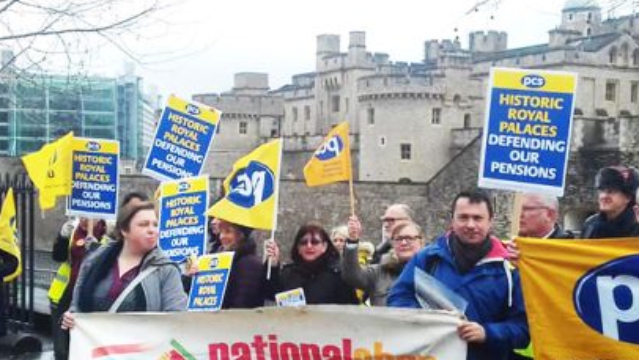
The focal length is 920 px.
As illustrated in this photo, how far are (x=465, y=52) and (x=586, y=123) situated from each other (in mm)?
45065

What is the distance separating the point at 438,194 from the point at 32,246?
105ft

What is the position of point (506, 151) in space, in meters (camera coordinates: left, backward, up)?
(-1.17, -5.77, 0.18)

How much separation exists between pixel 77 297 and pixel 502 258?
252 cm

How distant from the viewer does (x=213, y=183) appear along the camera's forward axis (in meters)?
48.3

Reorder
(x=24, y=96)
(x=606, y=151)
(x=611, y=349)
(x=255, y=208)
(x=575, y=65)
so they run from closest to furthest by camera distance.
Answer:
1. (x=611, y=349)
2. (x=255, y=208)
3. (x=24, y=96)
4. (x=606, y=151)
5. (x=575, y=65)

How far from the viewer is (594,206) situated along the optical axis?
33.5m

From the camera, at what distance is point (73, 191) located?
8.16 meters

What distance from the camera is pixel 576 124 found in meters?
36.2

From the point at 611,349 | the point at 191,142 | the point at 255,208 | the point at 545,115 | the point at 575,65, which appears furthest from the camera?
the point at 575,65

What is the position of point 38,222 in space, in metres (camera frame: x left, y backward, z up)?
(14.20, -45.83, -2.15)

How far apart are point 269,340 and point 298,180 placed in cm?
4489

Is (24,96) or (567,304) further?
(24,96)

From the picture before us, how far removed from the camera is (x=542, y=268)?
4359 mm

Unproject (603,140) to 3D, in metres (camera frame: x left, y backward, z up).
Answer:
(-10.81, -35.23, 1.50)

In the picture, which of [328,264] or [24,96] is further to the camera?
[24,96]

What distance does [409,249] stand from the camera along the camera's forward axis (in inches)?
221

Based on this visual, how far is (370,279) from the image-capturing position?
589 cm

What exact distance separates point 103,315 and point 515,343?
220cm

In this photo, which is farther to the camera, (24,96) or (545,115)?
(24,96)

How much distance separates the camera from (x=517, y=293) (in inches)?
182

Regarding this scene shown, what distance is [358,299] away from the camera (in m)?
6.05

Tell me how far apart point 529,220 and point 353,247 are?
1.14 metres
